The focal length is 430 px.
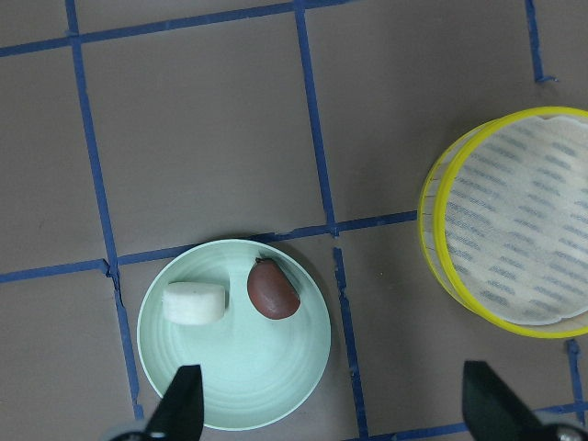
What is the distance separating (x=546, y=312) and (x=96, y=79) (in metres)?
0.514

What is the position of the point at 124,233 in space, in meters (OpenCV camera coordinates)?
(-0.192, 0.014, 0.467)

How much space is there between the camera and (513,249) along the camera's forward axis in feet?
1.375

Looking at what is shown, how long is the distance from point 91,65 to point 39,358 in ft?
1.077

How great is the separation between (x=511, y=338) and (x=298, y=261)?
253mm

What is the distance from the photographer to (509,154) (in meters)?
0.406

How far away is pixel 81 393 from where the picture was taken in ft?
1.593

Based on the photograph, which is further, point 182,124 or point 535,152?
point 182,124

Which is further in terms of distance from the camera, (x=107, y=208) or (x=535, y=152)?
(x=107, y=208)

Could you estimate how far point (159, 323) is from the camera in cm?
45.8

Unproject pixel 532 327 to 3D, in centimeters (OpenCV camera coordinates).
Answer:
(22.2, 10.3, 41.3)

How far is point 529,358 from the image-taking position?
480 mm

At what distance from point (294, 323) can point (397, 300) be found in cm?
11.7

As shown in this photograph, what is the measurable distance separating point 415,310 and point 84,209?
1.240ft

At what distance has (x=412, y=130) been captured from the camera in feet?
1.496

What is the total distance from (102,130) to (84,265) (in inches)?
5.86

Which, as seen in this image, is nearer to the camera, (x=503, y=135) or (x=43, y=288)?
(x=503, y=135)

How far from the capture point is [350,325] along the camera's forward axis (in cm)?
47.8

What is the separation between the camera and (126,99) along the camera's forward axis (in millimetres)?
453

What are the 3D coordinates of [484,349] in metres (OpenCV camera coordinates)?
(0.205, 0.144, 0.480)

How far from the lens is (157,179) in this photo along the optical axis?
0.462 m
